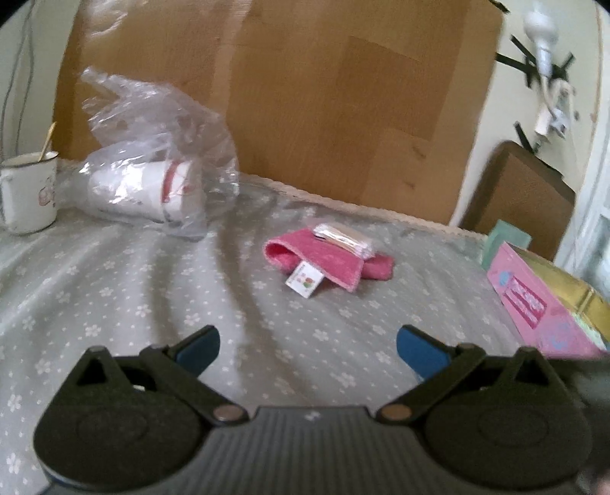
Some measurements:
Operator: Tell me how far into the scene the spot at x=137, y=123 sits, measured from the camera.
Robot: 28.0 cm
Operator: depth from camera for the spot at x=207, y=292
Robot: 20.4 cm
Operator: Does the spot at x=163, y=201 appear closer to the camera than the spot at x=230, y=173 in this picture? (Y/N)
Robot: Y
